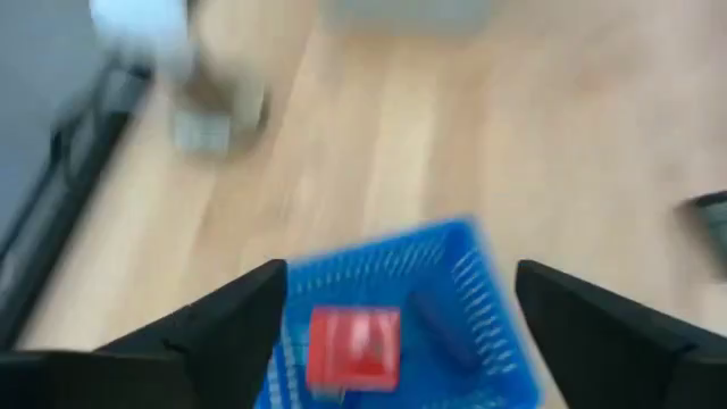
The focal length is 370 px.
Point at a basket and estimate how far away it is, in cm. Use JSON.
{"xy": [427, 263], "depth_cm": 27.2}
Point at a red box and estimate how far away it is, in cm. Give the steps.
Pixel: (354, 347)
Edges: (309, 348), (399, 348)
Size in the image = 399 - 309 = 90 px
Actual size ≈ 5.6 cm
Depth = focal length × actual size / size in the image = 370 × 5.6 / 90 = 23.0 cm
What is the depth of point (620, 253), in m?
0.272
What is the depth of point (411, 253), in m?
0.257
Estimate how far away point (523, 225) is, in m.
0.289
